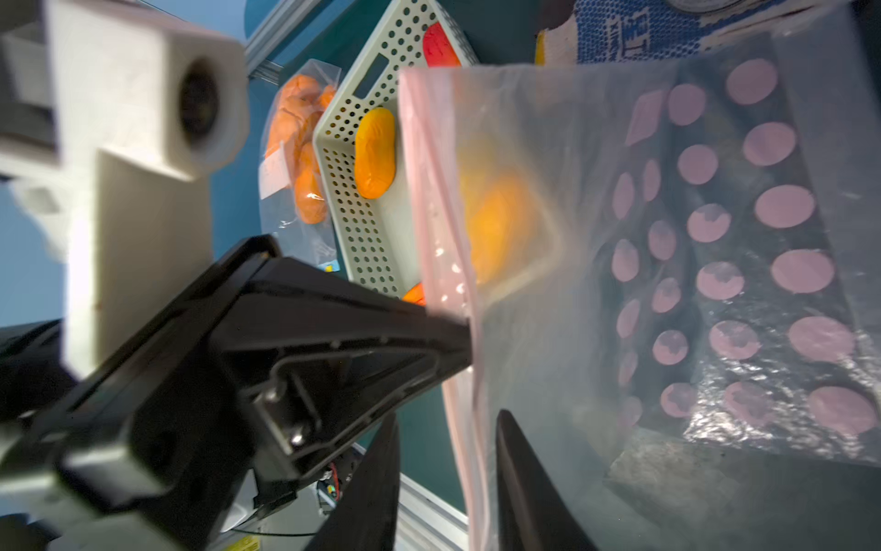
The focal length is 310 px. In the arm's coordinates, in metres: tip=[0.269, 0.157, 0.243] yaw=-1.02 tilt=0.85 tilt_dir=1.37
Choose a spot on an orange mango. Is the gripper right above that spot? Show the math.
Orange mango: at (376, 152)
Going straight down, the gripper lands at: (611, 338)
Gap right in the image ≈ -0.286 m
Gap up in the image ≈ 0.215 m
Image right, in the arm's axes = (cos(yaw), sin(yaw)) = (cos(-1.02), sin(-1.02)) = (0.523, -0.852)
Image up, in the arm's axes = (-sin(yaw), cos(yaw)) = (0.852, 0.523)
Move = gap right * image right + gap up * image up = -0.286 * (0.523, -0.852) + 0.215 * (0.852, 0.523) = (0.034, 0.356) m
Goal = tip + move = (0.269, 0.157) + (0.034, 0.356) = (0.303, 0.513) m
Distance to move = sqrt(0.034^2 + 0.356^2) = 0.358 m
Lined up (within 0.02 m)? 0.358 >= 0.02, so no
